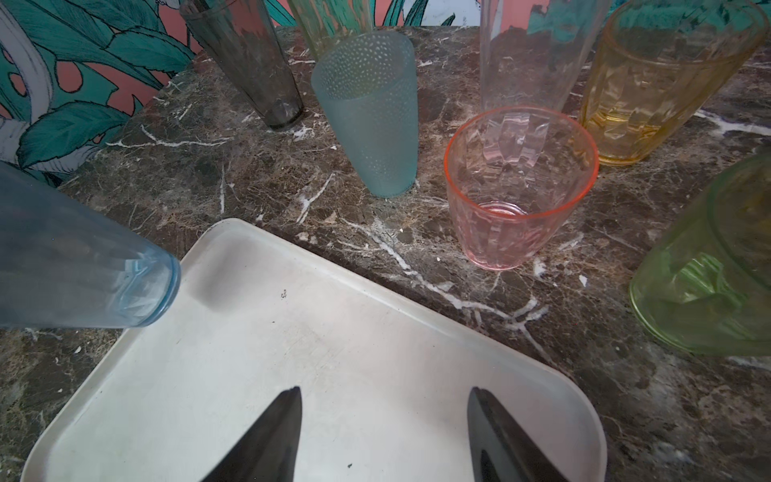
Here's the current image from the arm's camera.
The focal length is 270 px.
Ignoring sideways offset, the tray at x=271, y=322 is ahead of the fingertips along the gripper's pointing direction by 13.2cm.
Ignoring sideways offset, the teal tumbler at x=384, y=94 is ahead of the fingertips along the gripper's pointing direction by 14.6cm.
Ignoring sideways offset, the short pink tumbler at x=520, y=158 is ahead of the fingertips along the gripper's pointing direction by 14.6cm.
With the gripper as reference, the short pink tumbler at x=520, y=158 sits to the right.
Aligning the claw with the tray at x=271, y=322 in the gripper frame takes 9.8cm left and 8.0cm down.
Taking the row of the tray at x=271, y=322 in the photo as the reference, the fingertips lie below it.
